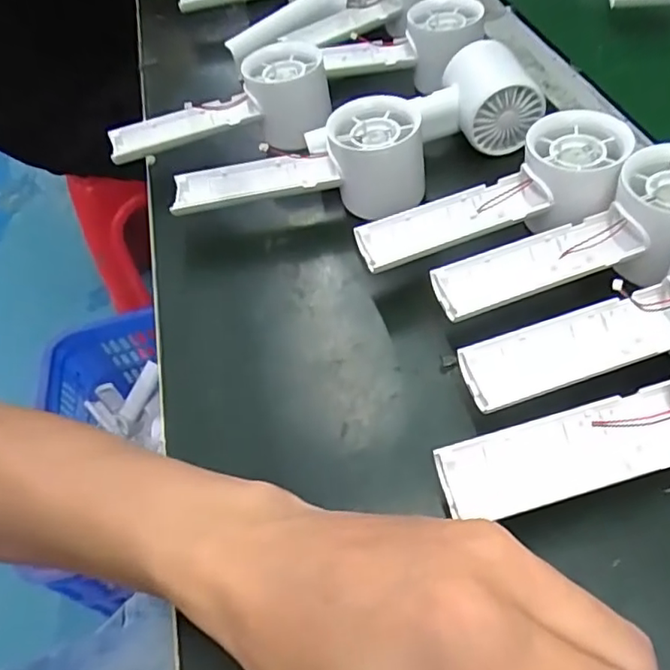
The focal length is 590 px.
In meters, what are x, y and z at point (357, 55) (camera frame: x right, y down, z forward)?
(0.018, -0.220, 0.458)

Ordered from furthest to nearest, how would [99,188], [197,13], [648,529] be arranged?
1. [99,188]
2. [197,13]
3. [648,529]

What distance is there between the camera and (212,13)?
0.58 metres

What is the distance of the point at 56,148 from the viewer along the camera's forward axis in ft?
2.92

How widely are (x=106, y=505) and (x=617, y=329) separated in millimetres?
226

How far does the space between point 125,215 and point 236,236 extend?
2.415 feet

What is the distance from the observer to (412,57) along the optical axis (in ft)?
1.41

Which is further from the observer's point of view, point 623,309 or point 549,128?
point 549,128

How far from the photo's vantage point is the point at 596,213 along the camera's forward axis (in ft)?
0.99

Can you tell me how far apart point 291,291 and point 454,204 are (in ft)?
0.35

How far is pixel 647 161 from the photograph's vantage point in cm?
29.2

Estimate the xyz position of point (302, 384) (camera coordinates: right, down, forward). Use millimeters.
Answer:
(-16, 25, 307)

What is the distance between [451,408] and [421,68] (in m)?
0.29

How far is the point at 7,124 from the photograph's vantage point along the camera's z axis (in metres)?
0.88

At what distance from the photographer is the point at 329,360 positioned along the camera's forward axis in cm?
31.5

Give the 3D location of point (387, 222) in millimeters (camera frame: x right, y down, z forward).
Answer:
(30, -64, 330)

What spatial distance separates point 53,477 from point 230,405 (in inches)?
3.55

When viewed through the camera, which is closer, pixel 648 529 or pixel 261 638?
pixel 261 638

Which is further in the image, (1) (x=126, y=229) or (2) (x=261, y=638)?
(1) (x=126, y=229)

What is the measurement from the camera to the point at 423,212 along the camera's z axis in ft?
1.08

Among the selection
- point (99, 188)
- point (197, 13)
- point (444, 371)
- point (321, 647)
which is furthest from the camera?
point (99, 188)

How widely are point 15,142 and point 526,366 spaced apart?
0.90m

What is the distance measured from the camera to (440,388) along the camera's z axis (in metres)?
0.29
